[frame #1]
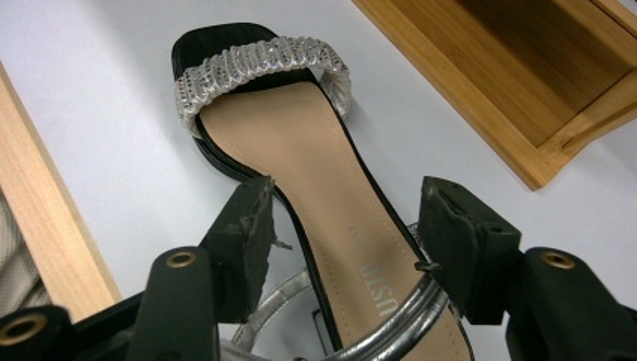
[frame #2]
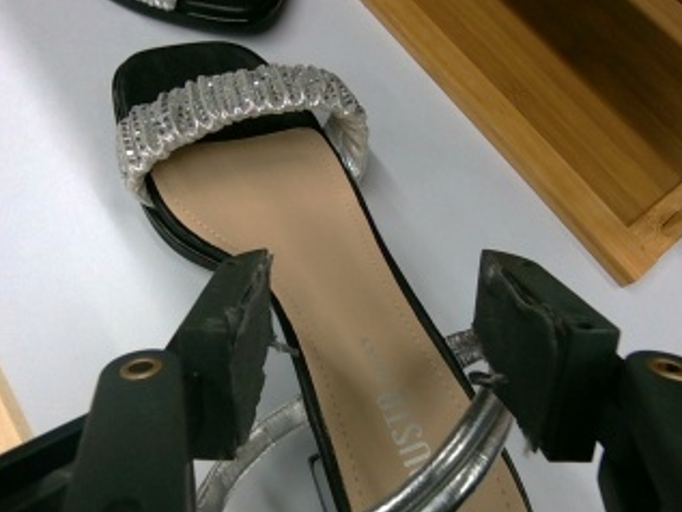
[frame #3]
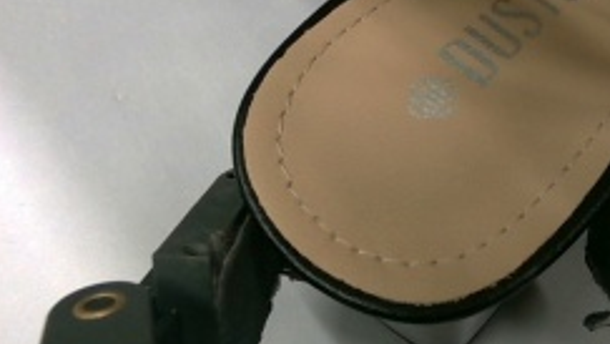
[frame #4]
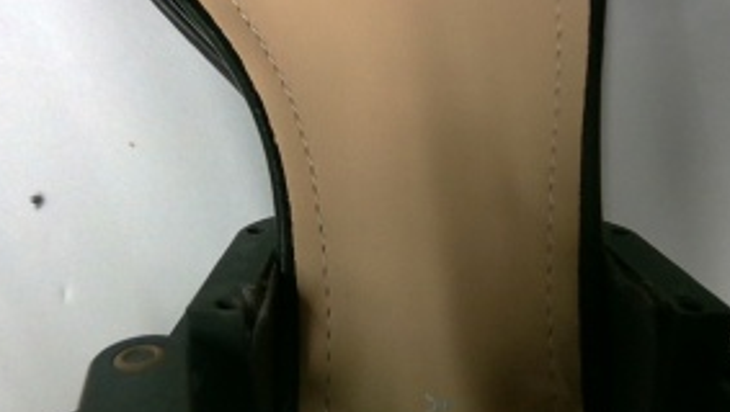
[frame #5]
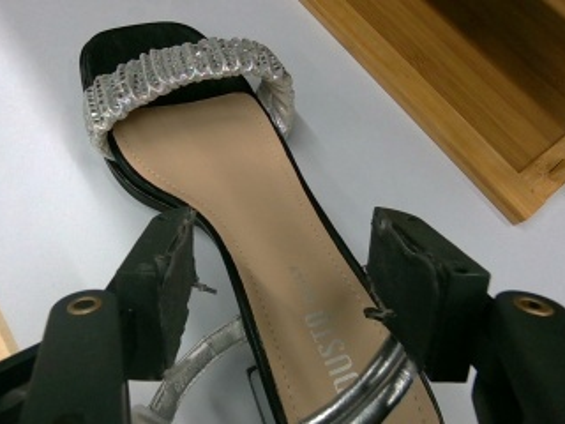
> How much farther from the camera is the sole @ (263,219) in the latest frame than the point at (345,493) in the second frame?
3.7 cm
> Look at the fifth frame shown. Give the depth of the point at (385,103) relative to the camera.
24.4 cm
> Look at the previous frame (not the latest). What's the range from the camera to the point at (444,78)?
8.5 cm
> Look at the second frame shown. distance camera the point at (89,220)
19.2 cm
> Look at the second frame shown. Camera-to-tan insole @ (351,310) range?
16.0 cm
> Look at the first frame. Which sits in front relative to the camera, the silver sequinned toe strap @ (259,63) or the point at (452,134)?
the silver sequinned toe strap @ (259,63)
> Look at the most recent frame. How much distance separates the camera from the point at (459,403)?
18.5 cm
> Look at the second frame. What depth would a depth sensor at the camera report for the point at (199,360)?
7.2 cm
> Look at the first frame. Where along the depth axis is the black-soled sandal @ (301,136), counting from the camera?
19.0 cm
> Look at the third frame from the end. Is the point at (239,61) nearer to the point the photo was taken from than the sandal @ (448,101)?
no
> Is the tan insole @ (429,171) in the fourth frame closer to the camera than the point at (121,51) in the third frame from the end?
yes
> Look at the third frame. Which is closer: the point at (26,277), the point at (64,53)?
the point at (26,277)
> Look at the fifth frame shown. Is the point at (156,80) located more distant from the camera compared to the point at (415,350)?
yes
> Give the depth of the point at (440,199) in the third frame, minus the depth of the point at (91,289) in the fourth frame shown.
-5.0 cm
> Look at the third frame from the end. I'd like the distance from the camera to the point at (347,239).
7.0 cm
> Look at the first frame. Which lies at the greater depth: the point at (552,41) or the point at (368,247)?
the point at (552,41)
